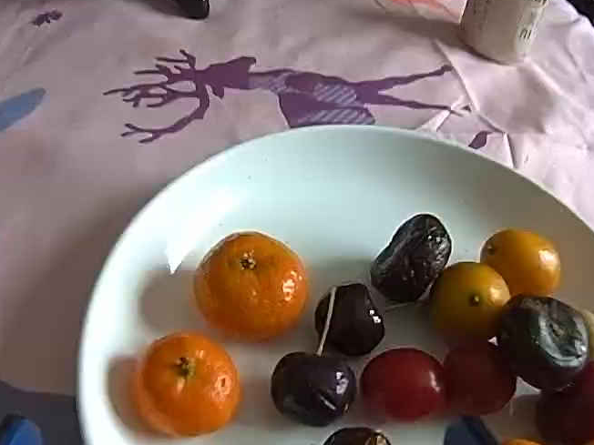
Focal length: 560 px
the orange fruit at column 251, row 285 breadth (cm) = 4.4
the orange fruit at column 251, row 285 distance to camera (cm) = 21.0
